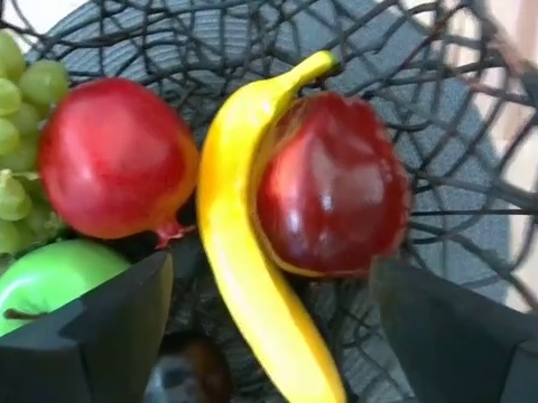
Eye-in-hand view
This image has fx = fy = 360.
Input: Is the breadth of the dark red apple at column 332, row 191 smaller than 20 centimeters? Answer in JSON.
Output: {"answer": true}
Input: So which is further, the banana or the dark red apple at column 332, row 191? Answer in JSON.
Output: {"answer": "banana"}
